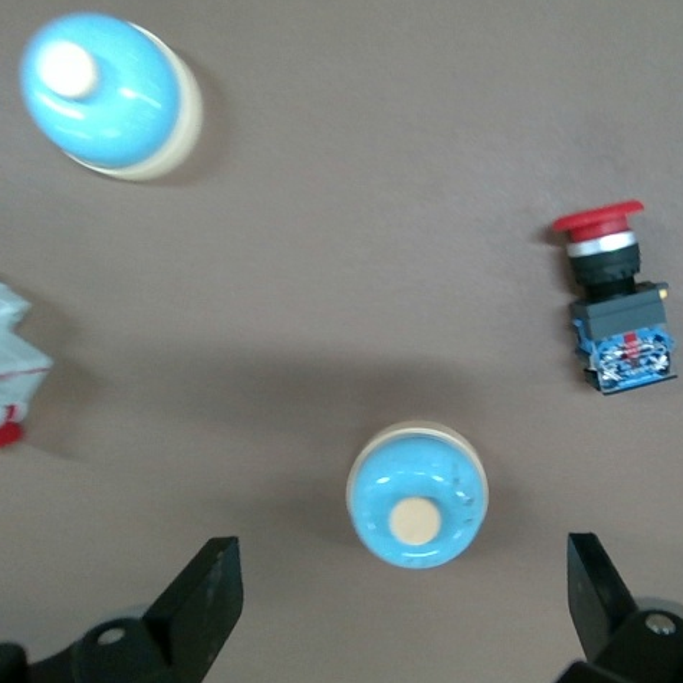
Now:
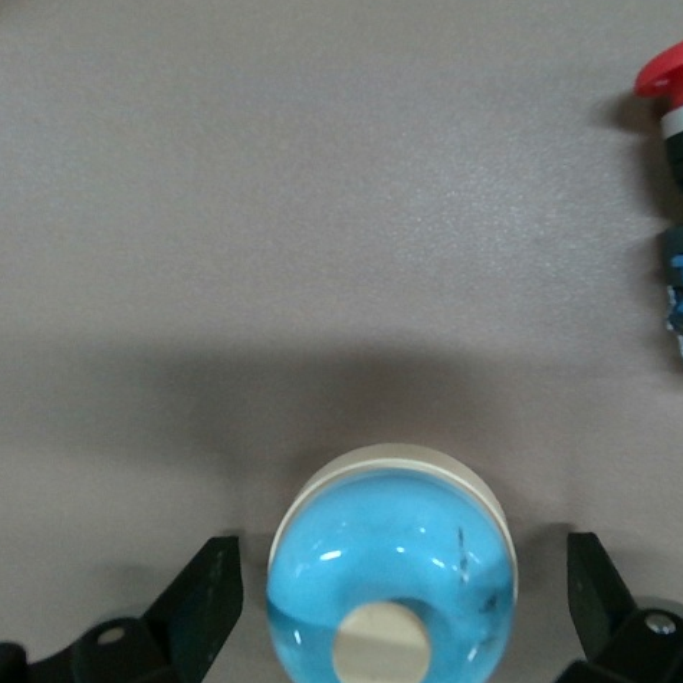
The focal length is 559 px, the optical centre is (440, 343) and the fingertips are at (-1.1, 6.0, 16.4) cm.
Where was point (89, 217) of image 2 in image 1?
[233, 281]
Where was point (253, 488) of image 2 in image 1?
[334, 446]
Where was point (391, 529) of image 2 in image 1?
[418, 464]
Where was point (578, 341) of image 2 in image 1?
[523, 363]
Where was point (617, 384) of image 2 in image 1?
[544, 387]
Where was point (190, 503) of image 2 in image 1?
[295, 455]
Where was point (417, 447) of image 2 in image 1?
[431, 422]
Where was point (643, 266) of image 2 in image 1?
[561, 321]
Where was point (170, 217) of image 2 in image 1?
[287, 287]
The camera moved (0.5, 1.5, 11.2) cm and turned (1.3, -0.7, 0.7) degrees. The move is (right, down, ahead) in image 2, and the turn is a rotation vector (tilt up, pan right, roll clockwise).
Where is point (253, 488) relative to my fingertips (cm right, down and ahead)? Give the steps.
Same point in image 1: (334, 446)
Lens distortion: small
Without the rotation = (334, 446) rotated by (-1.3, 0.7, -0.7) degrees = (342, 460)
Parallax in x = 342 − 253 = 89 px
Pixels from centre = 342 − 440 = -98 px
Depth = (focal length × move right − pixels from centre × move ahead) ÷ parallax = (559 × 0.5 − (-98) × 11.2) ÷ 89 = (279.5 − (-1097.6)) ÷ 89 = 1377.1 ÷ 89 = 15.5 cm
Right of the camera = (x − centre x) × depth ÷ focal length = (253 − 440) × 15.5 ÷ 559 = -5.2 cm
Down from the camera = (y − centre y) × depth ÷ focal length = (488 − 343) × 15.5 ÷ 559 = 4.0 cm
Offset = (right, down, depth) − fingertips = (-5.2, 4.0, 15.5) − (-1.1, 6.0, 16.4) = (-4.1, -2.0, -0.9) cm
Between the fingers? no
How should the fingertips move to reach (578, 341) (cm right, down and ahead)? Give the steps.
Same point in image 1: (523, 363)
Lens distortion: small
Without the rotation = (523, 363) rotated by (-1.3, 0.7, -0.7) degrees = (530, 375)
Parallax in x = 530 − 578 = -48 px
Pixels from centre = 530 − 440 = 90 px
Depth = (focal length × move right − pixels from centre × move ahead) ÷ parallax = (559 × 0.5 − 90 × 11.2) ÷ (-48) = (279.5 − 1008) ÷ (-48) = -728.5 ÷ (-48) = 15.2 cm
Right of the camera = (x − centre x) × depth ÷ focal length = (578 − 440) × 15.2 ÷ 559 = 3.8 cm
Down from the camera = (y − centre y) × depth ÷ focal length = (341 − 343) × 15.2 ÷ 559 = -0.1 cm
Offset = (right, down, depth) − fingertips = (3.8, -0.1, 15.2) − (-1.1, 6.0, 16.4) = (4.9, -6.1, -1.2) cm
Between the fingers? no
